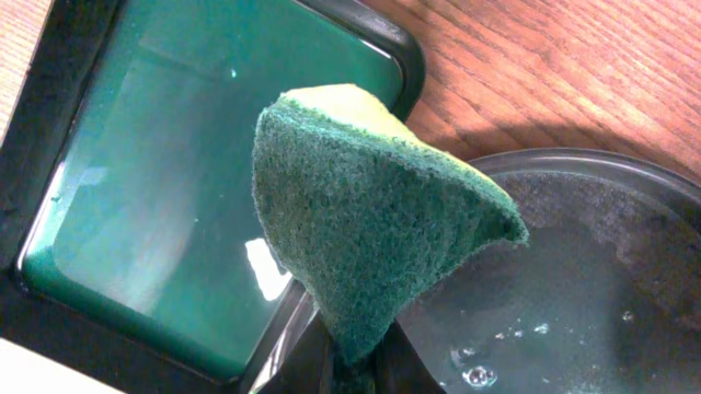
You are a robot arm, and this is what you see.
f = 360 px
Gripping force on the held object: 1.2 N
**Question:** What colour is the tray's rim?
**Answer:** The tray's rim is black.

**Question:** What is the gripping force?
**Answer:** The gripping force is 1.2 N.

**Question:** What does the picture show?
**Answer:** A gripper pinches a bent sponge above a rectangular tray and a dark round-edged container with liquid in it, on a wood-grain surface.

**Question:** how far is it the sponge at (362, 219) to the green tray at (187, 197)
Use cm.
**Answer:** 20.2 centimetres.

